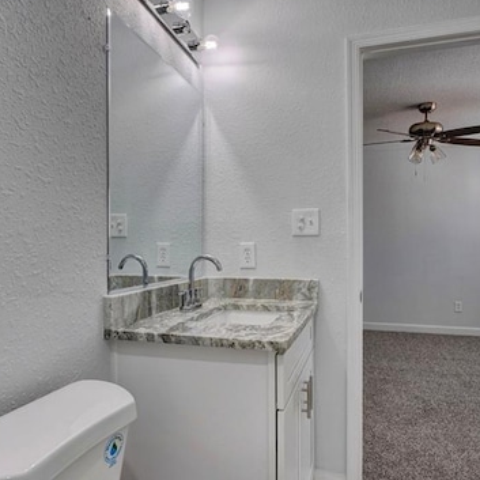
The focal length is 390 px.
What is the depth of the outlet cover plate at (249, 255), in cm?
190.6
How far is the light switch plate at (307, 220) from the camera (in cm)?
181.5
